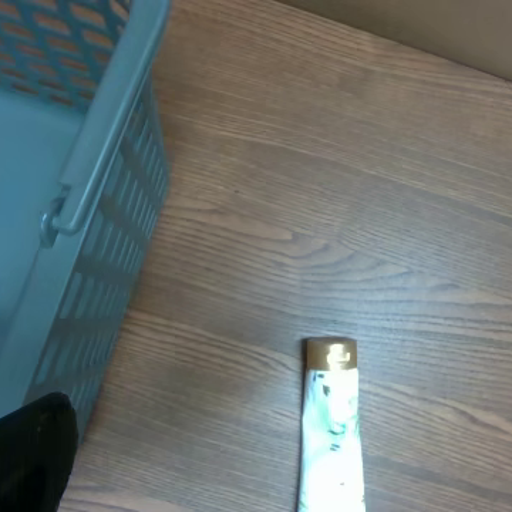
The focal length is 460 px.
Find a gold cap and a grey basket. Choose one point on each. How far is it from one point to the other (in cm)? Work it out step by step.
Gold cap: pixel (329, 350), depth ≈ 43.0 cm
Grey basket: pixel (13, 161), depth ≈ 45.7 cm
Offset in the image plane ≈ 36.3 cm
Depth offset = 45.7 − 43.0 = 2.7 cm
Total distance = √(offset in the image plane² + depth offset²) = √(36.3² + 2.7²) = 36.4 cm
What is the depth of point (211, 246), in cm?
46.8
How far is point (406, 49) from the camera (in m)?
0.533
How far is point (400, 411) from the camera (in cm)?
46.8
